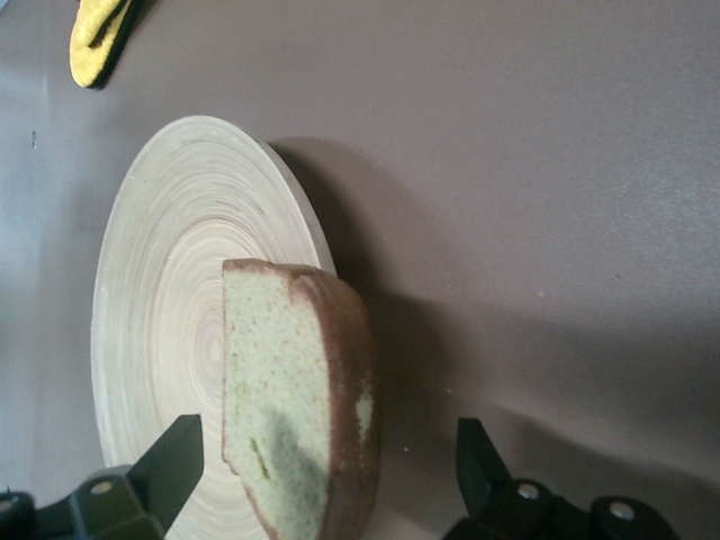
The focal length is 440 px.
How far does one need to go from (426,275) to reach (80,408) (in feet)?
1.680

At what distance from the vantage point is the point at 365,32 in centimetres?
22.5

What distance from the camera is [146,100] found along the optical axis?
0.405 meters

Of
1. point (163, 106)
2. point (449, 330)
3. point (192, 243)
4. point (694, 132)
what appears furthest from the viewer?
point (163, 106)

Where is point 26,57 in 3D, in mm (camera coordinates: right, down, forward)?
(-577, -367, 742)

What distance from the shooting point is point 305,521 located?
16.0 centimetres

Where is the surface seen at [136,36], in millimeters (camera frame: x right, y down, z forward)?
(-223, -232, 425)

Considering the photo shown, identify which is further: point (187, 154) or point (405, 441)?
point (187, 154)

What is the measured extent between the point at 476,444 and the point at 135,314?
1.022ft

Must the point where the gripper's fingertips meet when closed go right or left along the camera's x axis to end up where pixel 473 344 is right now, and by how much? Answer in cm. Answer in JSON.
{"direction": "right", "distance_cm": 5.6}

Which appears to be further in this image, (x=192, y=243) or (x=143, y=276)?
(x=143, y=276)

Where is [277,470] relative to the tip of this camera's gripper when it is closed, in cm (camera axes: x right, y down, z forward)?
(-2.4, 2.2, 1.3)

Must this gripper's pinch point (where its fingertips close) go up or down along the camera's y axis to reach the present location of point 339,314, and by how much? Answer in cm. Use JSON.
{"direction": "up", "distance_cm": 4.5}

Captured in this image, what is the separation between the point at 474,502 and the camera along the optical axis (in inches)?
4.94

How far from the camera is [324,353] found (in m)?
0.152

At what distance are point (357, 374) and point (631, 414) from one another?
0.301 feet

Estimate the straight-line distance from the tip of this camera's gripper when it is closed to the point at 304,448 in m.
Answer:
0.013

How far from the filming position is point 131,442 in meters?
0.341

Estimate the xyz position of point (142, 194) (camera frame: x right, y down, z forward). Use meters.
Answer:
(-0.163, -0.057, 0.320)

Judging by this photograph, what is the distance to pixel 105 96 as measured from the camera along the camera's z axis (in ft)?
1.582

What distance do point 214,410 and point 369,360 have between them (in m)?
0.183

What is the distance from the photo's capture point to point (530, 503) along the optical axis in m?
0.101

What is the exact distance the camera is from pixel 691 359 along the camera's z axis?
0.433ft

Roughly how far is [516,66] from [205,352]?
258 mm

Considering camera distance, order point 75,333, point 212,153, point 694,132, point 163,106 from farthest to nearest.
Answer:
point 75,333
point 163,106
point 212,153
point 694,132

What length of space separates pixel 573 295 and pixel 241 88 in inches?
10.03

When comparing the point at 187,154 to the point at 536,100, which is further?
the point at 187,154
